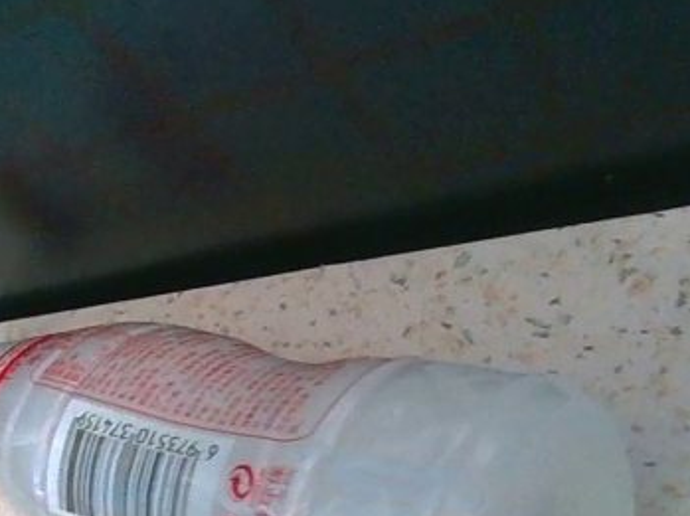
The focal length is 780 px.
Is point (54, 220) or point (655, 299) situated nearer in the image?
point (655, 299)

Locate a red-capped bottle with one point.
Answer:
(315,501)

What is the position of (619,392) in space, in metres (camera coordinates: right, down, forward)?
(0.053, 0.026, 0.150)

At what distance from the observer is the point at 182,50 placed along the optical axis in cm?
15.2

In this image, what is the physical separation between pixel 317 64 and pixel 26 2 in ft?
0.18

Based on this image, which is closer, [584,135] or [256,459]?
[256,459]

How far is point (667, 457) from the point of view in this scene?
140mm

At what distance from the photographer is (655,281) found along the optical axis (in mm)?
158

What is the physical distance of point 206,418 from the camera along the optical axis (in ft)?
0.39

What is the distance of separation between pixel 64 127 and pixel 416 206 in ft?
0.27

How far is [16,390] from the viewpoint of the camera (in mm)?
157

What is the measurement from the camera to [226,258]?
21.5 centimetres

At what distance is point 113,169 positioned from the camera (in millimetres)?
188

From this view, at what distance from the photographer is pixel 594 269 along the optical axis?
0.17 m

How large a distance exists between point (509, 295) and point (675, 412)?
0.04m

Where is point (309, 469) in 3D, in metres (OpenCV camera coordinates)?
(-0.005, 0.028, 0.101)

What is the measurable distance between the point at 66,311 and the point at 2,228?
1.53 inches

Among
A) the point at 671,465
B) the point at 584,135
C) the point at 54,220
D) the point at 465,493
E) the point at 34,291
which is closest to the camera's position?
the point at 465,493
